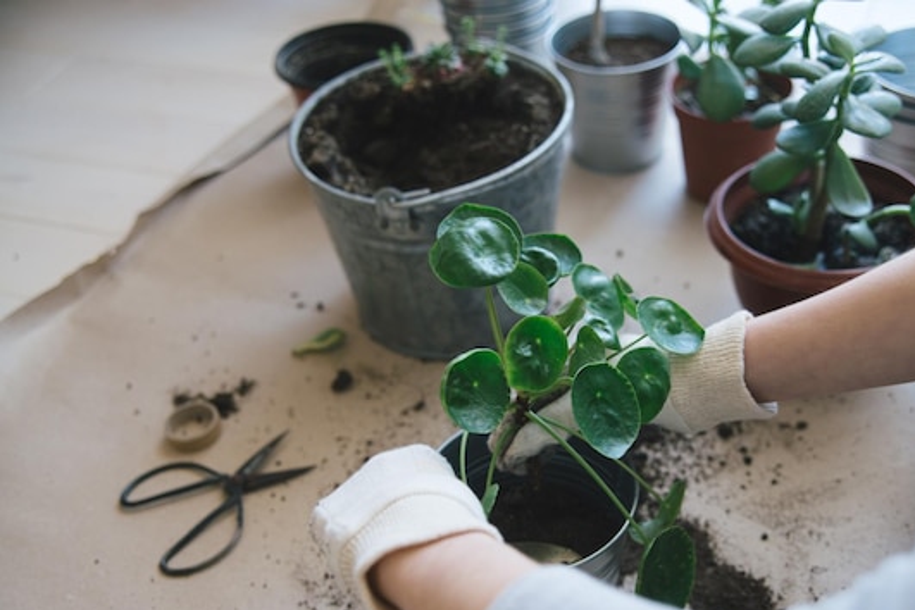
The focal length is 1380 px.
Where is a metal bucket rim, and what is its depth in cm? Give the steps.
Location: (447, 192)
Edge pixels: (288, 150), (571, 119)
Size in pixels = sqrt((571 - 288)^2 + (150 - 119)^2) = 285 px
Real size: about 25.9 cm
Depth = focal length * real size / size in pixels = 1380 * 25.9 / 285 = 125.4 cm
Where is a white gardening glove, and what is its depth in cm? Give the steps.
Location: (688, 393)
Edge pixels: (502, 462), (743, 369)
Size in pixels = sqrt((743 - 502)^2 + (462 - 369)^2) = 258 px
Real size: about 19.0 cm
Depth = focal length * real size / size in pixels = 1380 * 19.0 / 258 = 101.6 cm
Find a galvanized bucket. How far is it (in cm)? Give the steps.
Location: (410, 231)
Edge pixels: (359, 311), (566, 83)
Size in pixels = sqrt((566 - 359)^2 + (311 - 83)^2) = 308 px
Real size: about 27.7 cm
Depth = focal length * real size / size in pixels = 1380 * 27.7 / 308 = 124.1 cm
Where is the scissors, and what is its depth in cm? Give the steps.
Location: (223, 510)
Edge pixels: (123, 507), (312, 466)
Size in pixels = sqrt((312 - 123)^2 + (507 - 466)^2) = 193 px
Real size: about 17.0 cm
Depth = focal length * real size / size in pixels = 1380 * 17.0 / 193 = 121.6 cm
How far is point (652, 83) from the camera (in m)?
1.430
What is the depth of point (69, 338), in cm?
135.1
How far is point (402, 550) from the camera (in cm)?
87.7
